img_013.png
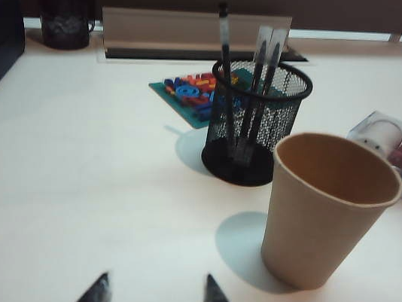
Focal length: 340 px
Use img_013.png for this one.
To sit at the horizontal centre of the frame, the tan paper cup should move left.
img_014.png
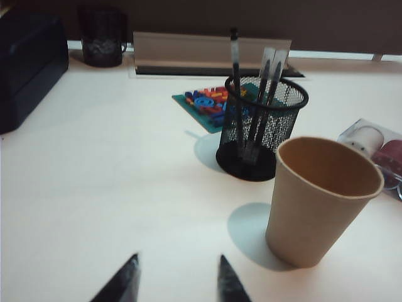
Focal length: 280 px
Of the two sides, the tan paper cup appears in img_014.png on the right.
